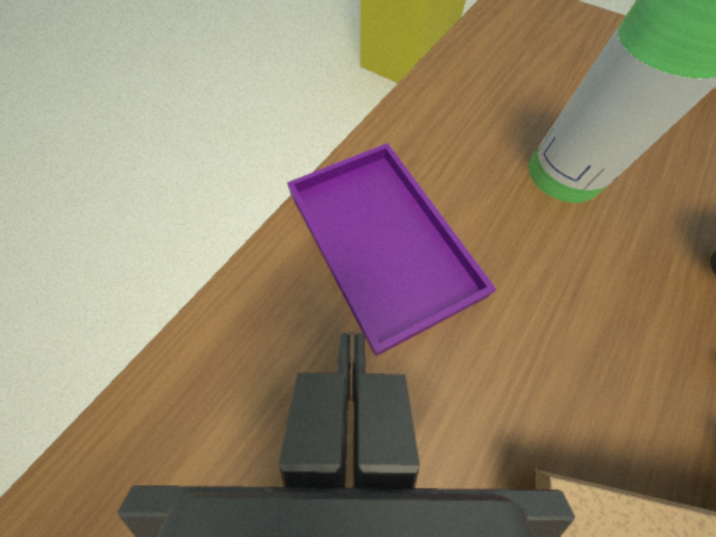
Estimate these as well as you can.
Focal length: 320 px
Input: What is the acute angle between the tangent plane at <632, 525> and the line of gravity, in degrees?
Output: 71°
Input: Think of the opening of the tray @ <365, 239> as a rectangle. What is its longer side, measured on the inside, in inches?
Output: 5.1 inches
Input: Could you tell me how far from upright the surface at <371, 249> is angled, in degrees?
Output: 90°
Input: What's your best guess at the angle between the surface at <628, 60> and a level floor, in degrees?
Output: 90°
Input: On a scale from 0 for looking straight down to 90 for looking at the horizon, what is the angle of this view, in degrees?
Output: 25°
